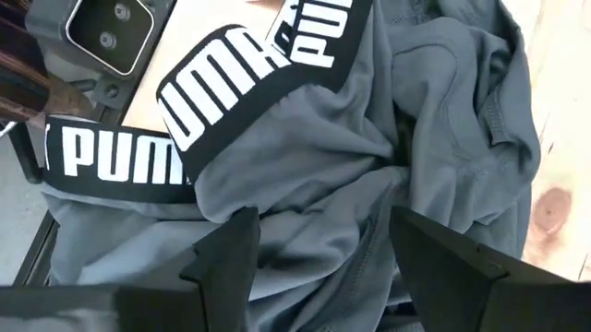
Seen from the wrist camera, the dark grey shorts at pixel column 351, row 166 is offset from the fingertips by 11 millimetres to the right.
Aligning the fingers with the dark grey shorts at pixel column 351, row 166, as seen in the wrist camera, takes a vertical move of 10 millimetres up.
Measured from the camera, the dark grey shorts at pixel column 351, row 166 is 130 millimetres away.
